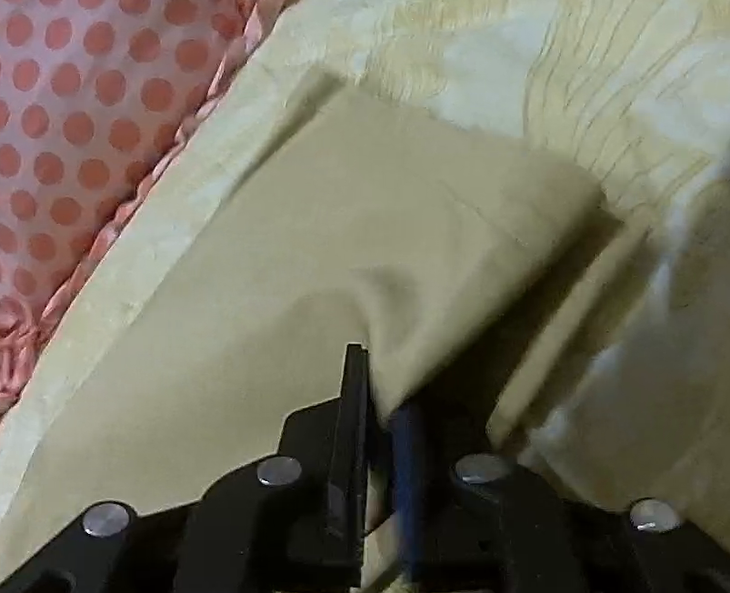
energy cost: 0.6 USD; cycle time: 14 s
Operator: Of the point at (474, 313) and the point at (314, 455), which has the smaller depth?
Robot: point at (314, 455)
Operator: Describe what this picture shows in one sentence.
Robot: A black two-fingered gripper pinches a piece of tan fabric lying on a pale yellow patterned cover, with a pink polka-dot item in the corner.
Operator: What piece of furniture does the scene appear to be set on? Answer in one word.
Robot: Bed
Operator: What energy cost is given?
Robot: 0.6 USD
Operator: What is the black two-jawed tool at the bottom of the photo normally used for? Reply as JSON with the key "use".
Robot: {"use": "gripping and picking up objects"}
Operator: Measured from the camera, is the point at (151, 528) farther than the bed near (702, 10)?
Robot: no
